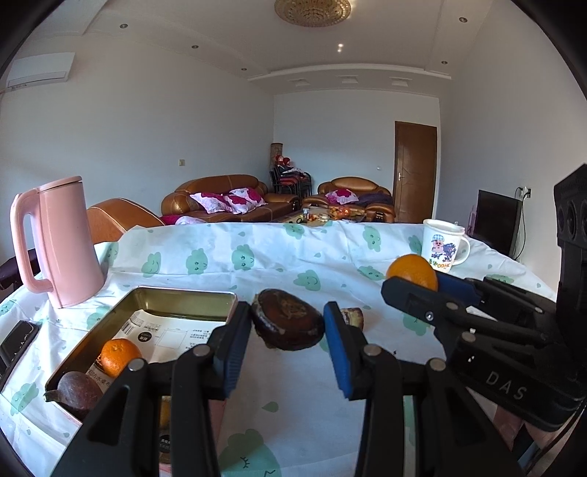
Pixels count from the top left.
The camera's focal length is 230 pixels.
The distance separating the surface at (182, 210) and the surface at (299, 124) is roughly 11 ft.
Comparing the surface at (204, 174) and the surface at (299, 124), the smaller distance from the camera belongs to the surface at (204, 174).
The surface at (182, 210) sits 8 ft from the camera.
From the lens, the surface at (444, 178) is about 11 ft away.
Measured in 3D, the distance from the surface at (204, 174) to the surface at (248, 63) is 7 ft.
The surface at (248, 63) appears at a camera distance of 9 ft.
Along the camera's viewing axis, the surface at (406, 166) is 12 ft out.
